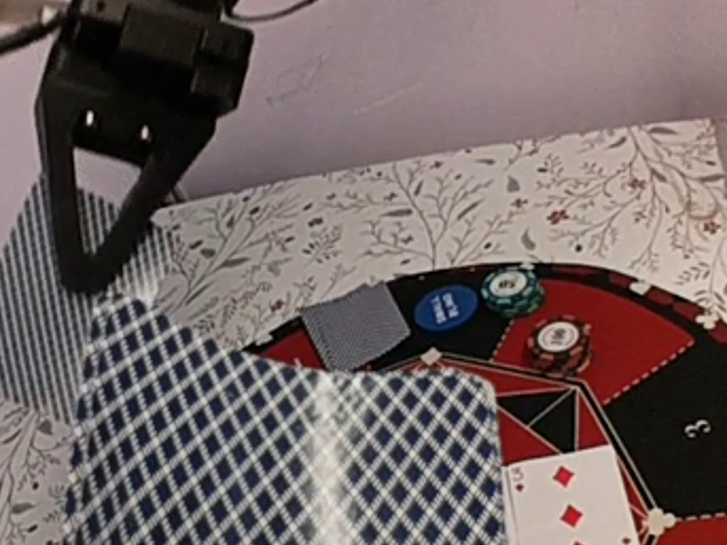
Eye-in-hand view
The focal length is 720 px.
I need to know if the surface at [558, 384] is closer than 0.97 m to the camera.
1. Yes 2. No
1
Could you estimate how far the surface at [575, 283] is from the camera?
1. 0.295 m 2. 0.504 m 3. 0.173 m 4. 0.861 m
2
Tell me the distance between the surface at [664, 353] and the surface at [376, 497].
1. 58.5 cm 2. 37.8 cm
2
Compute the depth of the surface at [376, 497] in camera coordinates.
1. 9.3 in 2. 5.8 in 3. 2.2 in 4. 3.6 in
4
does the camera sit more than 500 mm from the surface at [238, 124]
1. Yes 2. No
1
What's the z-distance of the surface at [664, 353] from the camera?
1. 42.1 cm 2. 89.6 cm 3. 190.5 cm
1
